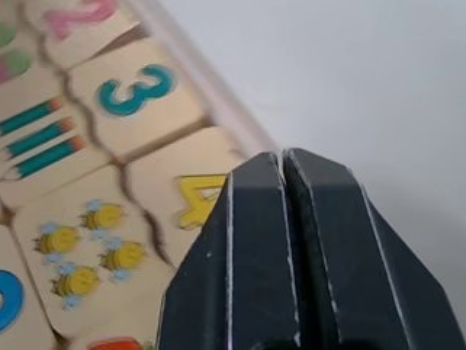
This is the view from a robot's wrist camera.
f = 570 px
**Question:** If someone blew on the puzzle board at (x=0, y=145) from the side facing away from the middle of the photo, which way would it drift in the image, right or left?
**Answer:** Right

**Question:** Would the little car picture tile at (x=84, y=235) be cut away before the middle if you cropped the photo bit by bit from its left side?
**Answer:** Yes

